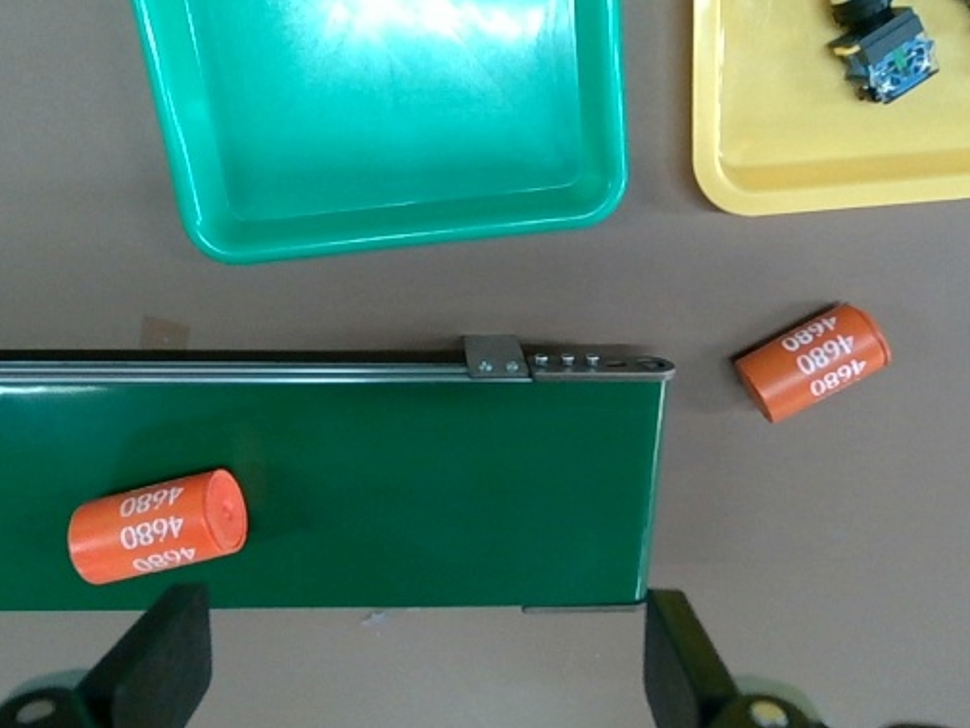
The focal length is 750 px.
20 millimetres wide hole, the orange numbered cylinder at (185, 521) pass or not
No
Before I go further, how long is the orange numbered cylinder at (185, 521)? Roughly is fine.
Approximately 92 millimetres
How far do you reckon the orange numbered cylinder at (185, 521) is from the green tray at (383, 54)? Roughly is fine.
Approximately 276 millimetres
